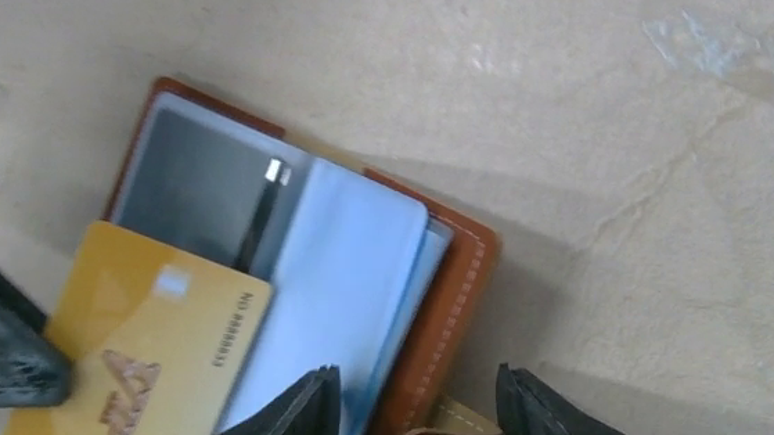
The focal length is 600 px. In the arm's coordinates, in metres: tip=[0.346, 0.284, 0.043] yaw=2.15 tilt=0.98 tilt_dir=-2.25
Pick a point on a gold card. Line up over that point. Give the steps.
Gold card: pixel (158, 316)
Spot straight below the gripper: (430, 359)
Gap right in the picture ≈ -0.076 m
Gap up in the picture ≈ 0.012 m
Picture right, in the arm's axes = (cos(yaw), sin(yaw)) = (cos(2.15), sin(2.15)) = (-0.547, 0.837)
Picture up, in the arm's axes = (-sin(yaw), cos(yaw)) = (-0.837, -0.547)
Move = gap right · picture right + gap up · picture up = -0.076 · (-0.547, 0.837) + 0.012 · (-0.837, -0.547) = (0.032, -0.070) m
Target = tip + move = (0.346, 0.284) + (0.032, -0.070) = (0.378, 0.214) m
Distance to move = √(0.032² + (-0.070)²) = 0.077 m
Lined up before moving (within 0.02 m)? 0.077 ≥ 0.02, so no
